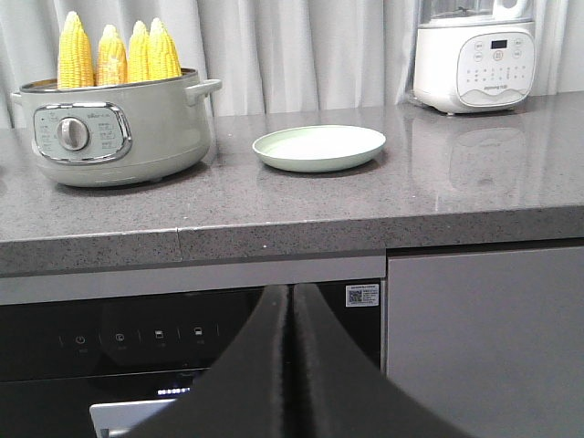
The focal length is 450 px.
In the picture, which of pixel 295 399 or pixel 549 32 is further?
pixel 549 32

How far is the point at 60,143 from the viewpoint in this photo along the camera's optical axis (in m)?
0.56

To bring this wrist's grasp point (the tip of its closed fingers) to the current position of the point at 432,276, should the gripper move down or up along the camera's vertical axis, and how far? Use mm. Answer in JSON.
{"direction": "down", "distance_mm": 51}

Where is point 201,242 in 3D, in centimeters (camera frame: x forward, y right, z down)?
(49.1, -9.6, 3.9)

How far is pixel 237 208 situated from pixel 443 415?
0.39m

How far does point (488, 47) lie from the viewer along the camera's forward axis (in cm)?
82.9

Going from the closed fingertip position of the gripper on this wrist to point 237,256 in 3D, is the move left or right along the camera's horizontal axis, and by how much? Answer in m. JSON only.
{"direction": "left", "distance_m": 0.058}

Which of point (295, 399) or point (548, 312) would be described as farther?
point (548, 312)

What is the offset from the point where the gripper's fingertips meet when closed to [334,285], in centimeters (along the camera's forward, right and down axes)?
(41.3, 5.1, 6.2)

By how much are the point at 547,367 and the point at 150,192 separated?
1.800ft

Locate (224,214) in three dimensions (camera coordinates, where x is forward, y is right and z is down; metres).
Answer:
(0.513, -0.074, 0.010)

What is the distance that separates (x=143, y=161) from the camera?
0.59 metres

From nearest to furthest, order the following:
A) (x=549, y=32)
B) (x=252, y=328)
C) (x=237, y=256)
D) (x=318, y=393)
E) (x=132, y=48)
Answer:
1. (x=318, y=393)
2. (x=252, y=328)
3. (x=237, y=256)
4. (x=132, y=48)
5. (x=549, y=32)

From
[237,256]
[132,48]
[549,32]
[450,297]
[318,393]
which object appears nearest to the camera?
[318,393]

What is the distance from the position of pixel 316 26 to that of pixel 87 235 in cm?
74.0

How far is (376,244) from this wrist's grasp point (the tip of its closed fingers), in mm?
386

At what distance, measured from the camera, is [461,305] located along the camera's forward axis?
1.769 feet

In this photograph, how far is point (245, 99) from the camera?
1.07 meters

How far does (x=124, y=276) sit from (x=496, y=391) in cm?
48.3

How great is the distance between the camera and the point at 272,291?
0.12m

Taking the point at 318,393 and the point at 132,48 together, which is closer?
the point at 318,393

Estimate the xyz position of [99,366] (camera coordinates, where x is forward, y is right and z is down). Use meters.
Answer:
(0.571, -0.235, 0.198)

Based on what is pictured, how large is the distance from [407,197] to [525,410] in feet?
1.10

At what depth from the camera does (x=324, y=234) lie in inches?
19.25

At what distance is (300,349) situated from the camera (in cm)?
9.3

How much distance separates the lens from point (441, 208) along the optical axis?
49.2cm

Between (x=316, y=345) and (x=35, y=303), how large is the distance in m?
0.54
